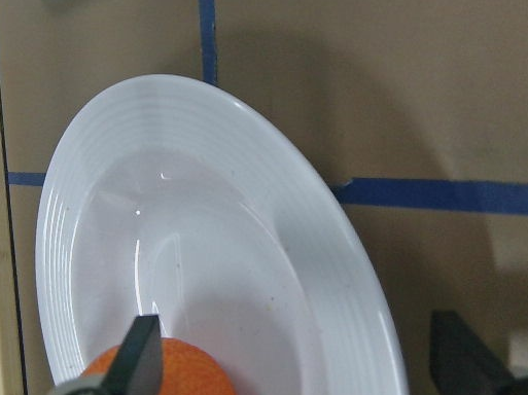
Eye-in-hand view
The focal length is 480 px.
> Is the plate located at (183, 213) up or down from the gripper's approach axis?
up
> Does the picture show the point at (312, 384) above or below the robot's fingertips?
below
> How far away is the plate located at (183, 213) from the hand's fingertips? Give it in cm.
approximately 8.1 cm
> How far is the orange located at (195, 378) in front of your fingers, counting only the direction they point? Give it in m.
approximately 0.027 m
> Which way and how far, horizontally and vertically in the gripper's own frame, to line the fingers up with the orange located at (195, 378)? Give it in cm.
left 3.7 cm; down 3.5 cm
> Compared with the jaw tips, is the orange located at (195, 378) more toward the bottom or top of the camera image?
bottom
